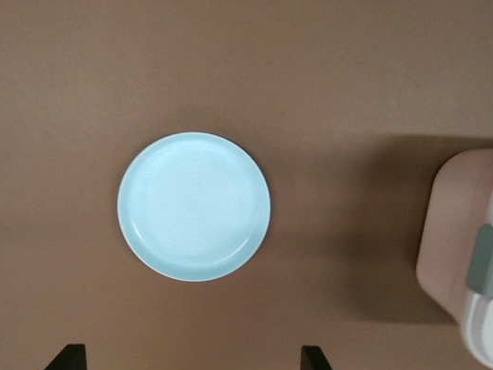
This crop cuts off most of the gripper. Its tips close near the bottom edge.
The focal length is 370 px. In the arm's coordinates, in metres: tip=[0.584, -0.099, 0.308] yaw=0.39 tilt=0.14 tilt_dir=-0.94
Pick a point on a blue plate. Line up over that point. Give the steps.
Blue plate: at (192, 207)
Where the gripper would land: (199, 224)
Gap right in the image ≈ -0.008 m
Gap up in the image ≈ 0.023 m
Image right, in the arm's axes = (cos(yaw), sin(yaw)) = (cos(0.39), sin(0.39)) = (0.925, 0.380)
Image up, in the arm's axes = (-sin(yaw), cos(yaw)) = (-0.380, 0.925)
Move = gap right × image right + gap up × image up = -0.008 × (0.925, 0.380) + 0.023 × (-0.380, 0.925) = (-0.016, 0.018) m
Target = tip + move = (0.584, -0.099) + (-0.016, 0.018) = (0.568, -0.081) m
Length of the move = √((-0.016)² + 0.018²) = 0.024 m
Lined up before moving (within 0.02 m)? 0.024 ≥ 0.02, so no
